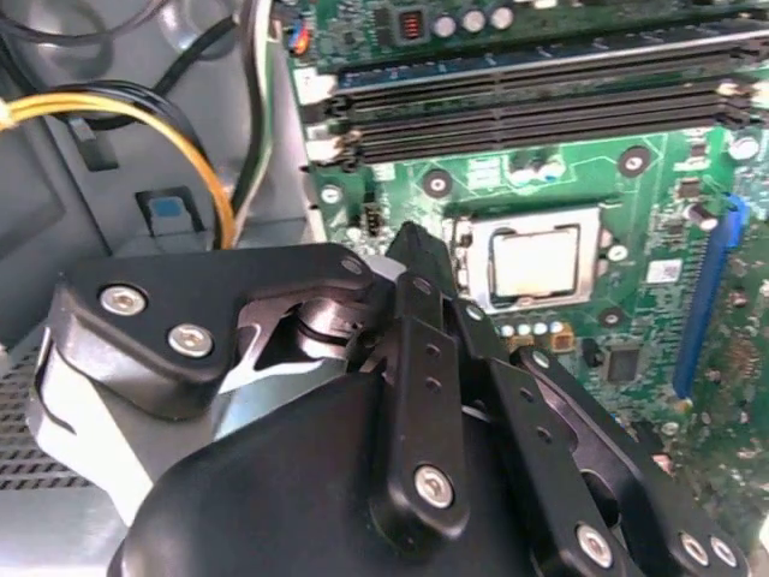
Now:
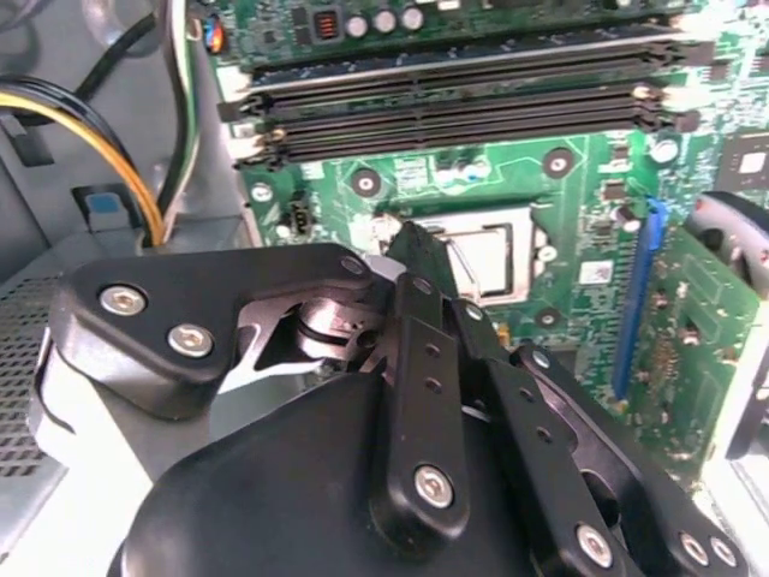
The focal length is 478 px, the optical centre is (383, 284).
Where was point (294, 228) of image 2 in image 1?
[365, 230]
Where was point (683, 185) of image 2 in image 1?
[760, 182]
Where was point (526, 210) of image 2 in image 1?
[595, 210]
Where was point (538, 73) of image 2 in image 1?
[620, 72]
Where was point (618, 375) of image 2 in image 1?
[680, 375]
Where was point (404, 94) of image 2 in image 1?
[482, 94]
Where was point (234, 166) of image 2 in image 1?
[303, 168]
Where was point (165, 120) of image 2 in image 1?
[233, 123]
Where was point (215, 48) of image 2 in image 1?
[299, 50]
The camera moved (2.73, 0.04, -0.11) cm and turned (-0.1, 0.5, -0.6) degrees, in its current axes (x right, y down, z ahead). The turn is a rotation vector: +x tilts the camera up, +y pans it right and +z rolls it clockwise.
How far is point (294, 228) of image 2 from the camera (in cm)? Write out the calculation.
Same point in image 1: (365, 230)
Lens distortion: small
Corrected for the turn = (365, 230) rotated by (0.1, -0.5, 0.6) degrees = (361, 229)
Parallax in x = 361 − 294 = 67 px
Pixels from centre = 361 − 383 = -22 px
Depth = (focal length × move right − pixels from centre × move ahead) ÷ parallax = (478 × 2.73 − (-22) × (-0.11)) ÷ 67 = (1304.94 − 2.42) ÷ 67 = 1302.52 ÷ 67 = 19.4 cm
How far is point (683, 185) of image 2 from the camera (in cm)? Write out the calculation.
Same point in image 1: (760, 182)
Lens distortion: small
Corrected for the turn = (760, 182) rotated by (0.1, -0.5, 0.6) degrees = (754, 186)
Parallax in x = 754 − 683 = 71 px
Pixels from centre = 754 − 383 = 371 px
Depth = (focal length × move right − pixels from centre × move ahead) ÷ parallax = (478 × 2.73 − 371 × (-0.11)) ÷ 71 = (1304.94 − (-40.81)) ÷ 71 = 1345.75 ÷ 71 = 19.0 cm
